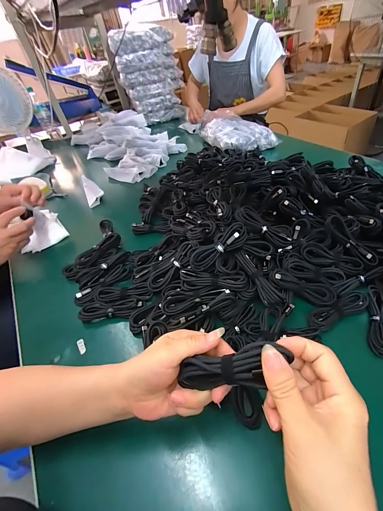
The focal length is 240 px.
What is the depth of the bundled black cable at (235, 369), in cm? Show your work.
Endpoints: (180, 363), (293, 361)
Actual size ≈ 10.0 cm
Size in the image = √((293 - 180)² + (363 - 361)²) = 113 px
Distance from the camera = focal length × actual size / size in the image = 240 × 10.0 / 113 = 21.2 cm
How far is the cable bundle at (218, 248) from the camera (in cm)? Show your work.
Endpoints: (191, 268), (247, 231)
Actual size ≈ 11.9 cm
Size in the image = √((247 - 191)² + (268 - 231)²) = 67 px
Distance from the camera = focal length × actual size / size in the image = 240 × 11.9 / 67 = 42.6 cm
